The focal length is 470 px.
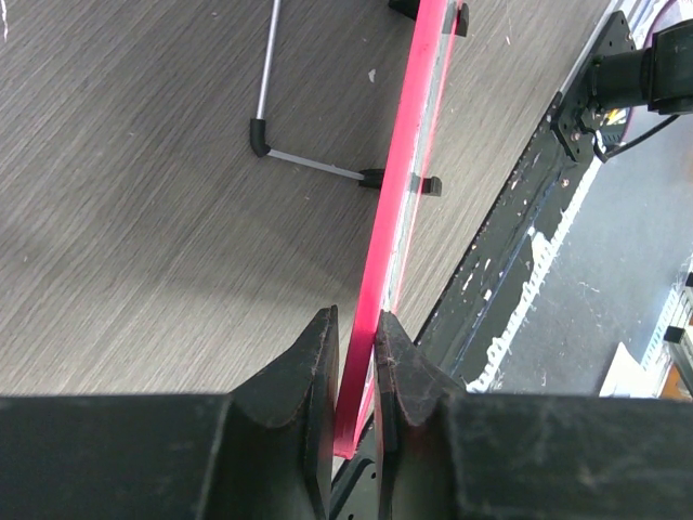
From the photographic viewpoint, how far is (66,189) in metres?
0.269

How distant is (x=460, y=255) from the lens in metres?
0.466

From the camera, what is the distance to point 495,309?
0.505 m

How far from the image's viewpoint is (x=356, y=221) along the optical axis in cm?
38.8

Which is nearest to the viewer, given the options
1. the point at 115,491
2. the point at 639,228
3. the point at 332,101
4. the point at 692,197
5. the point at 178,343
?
the point at 115,491

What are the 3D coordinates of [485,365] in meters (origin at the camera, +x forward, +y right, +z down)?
(0.506, 0.152, 0.115)

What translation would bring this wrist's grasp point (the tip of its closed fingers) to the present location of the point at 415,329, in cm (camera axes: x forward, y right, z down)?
(29.2, 6.4, 4.7)

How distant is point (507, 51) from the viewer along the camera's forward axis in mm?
471

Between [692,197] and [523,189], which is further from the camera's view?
[692,197]

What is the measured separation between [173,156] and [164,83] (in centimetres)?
4.4

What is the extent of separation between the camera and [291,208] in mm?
353

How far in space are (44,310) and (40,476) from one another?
0.284 m

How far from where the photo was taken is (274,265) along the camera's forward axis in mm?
351

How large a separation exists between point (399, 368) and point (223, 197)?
0.838ft

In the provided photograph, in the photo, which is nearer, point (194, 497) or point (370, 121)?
point (194, 497)

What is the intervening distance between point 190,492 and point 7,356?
29.3 cm

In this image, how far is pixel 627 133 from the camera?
627 mm

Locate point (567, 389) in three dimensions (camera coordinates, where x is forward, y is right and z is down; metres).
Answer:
(0.614, 0.297, 0.173)

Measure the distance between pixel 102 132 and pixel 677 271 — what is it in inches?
34.72

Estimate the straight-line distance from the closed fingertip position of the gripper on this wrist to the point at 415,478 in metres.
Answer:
0.097

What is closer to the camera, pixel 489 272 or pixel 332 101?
pixel 332 101

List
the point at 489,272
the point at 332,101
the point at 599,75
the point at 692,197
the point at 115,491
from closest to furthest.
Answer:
the point at 115,491 < the point at 332,101 < the point at 489,272 < the point at 599,75 < the point at 692,197

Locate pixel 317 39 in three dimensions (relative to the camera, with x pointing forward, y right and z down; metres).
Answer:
(0.349, -0.021, -0.164)

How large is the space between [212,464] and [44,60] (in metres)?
0.296

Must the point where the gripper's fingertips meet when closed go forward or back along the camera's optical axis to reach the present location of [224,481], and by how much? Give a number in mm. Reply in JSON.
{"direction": "back", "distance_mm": 108}

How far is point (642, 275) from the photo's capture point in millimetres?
707

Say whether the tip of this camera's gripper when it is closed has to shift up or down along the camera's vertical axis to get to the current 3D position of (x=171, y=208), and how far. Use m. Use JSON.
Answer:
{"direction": "up", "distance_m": 0.052}
